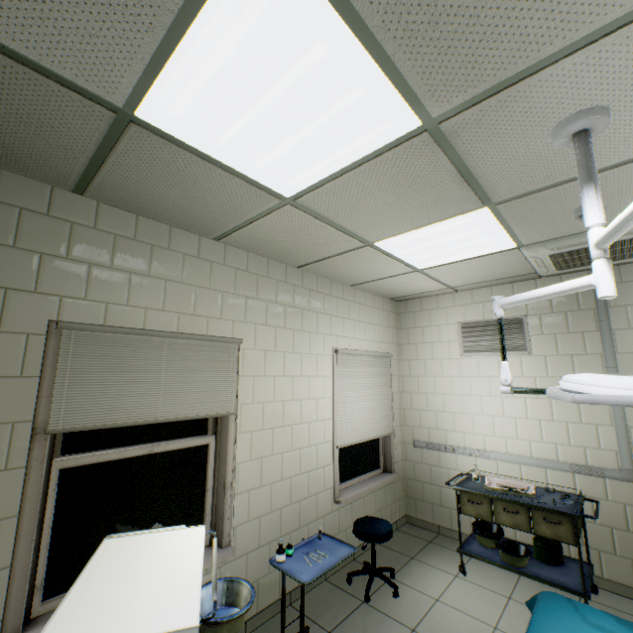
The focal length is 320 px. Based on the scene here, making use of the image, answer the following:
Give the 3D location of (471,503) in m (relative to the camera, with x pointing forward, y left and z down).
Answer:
(3.43, -1.68, 2.02)

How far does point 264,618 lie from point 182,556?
2461 mm

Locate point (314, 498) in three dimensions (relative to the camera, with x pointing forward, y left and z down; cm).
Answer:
(338, 3, 193)

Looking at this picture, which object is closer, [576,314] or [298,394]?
[298,394]

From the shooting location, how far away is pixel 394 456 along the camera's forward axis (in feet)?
15.1

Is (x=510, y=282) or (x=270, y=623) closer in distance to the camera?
(x=270, y=623)

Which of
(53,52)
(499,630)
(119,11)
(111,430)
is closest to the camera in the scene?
(119,11)

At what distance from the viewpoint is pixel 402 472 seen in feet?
15.6

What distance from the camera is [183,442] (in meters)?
2.55

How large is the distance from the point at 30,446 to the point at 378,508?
387 cm

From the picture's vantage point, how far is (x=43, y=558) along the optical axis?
1.88 metres

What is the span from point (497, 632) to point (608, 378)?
8.94ft

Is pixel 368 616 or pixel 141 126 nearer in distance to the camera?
pixel 141 126

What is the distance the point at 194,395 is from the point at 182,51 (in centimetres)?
215

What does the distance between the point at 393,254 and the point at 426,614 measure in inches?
130

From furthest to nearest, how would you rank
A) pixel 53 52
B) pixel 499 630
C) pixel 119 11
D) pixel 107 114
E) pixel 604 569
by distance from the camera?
pixel 604 569, pixel 499 630, pixel 107 114, pixel 53 52, pixel 119 11

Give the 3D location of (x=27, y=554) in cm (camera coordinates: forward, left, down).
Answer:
(174, 159, 130)

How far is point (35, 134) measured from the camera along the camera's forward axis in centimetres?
158

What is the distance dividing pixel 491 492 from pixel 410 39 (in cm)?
391

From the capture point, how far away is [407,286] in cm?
428

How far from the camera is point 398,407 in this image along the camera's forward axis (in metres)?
4.88

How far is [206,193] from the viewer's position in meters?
2.10

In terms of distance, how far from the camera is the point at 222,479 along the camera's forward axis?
8.76 feet
